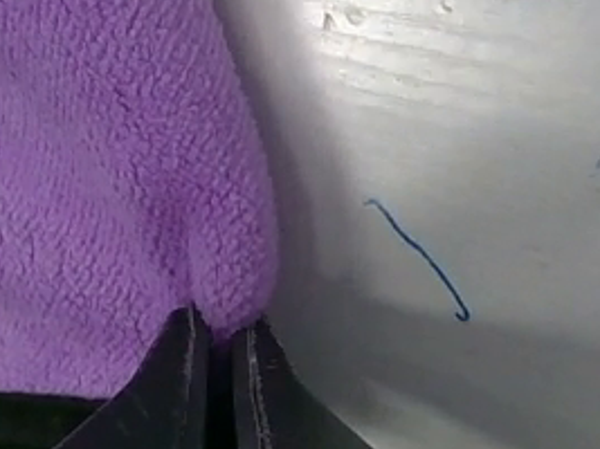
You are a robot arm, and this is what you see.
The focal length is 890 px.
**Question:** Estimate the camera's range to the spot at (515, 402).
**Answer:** 0.141m.

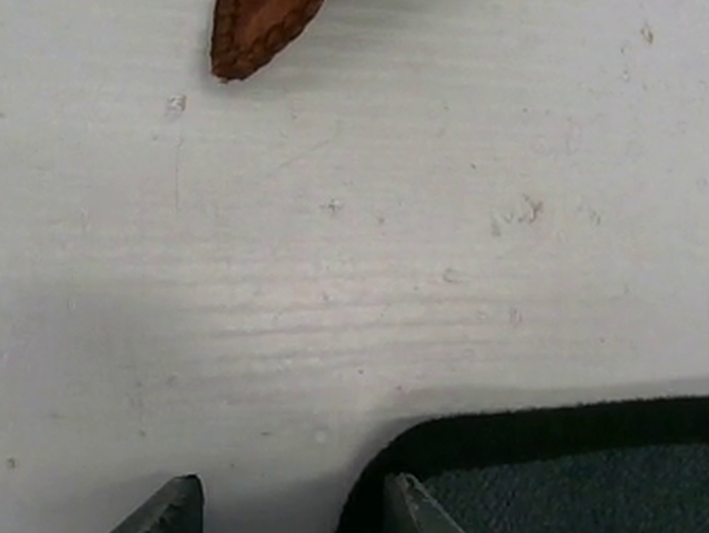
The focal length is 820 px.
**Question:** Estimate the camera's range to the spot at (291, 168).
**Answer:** 0.160m.

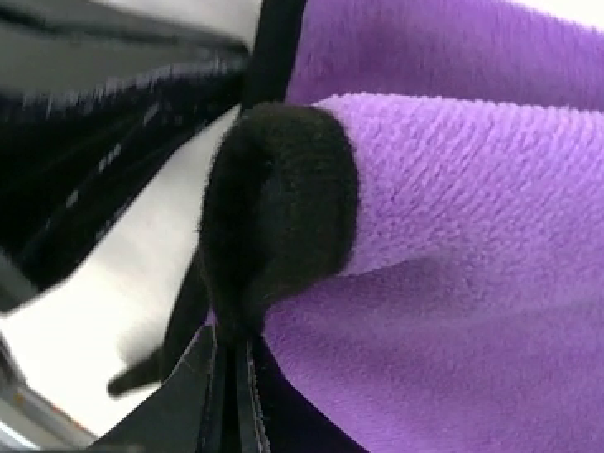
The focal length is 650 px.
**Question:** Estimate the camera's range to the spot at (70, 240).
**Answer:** 0.148m.

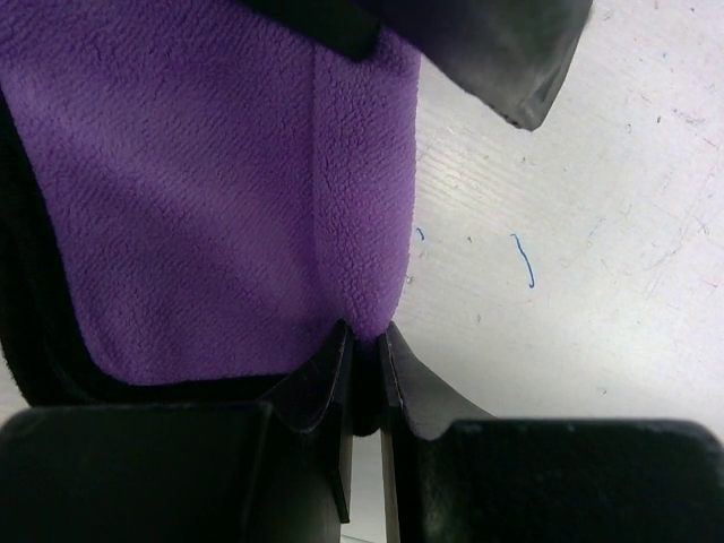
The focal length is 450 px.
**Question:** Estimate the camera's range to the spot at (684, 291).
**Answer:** 0.192m.

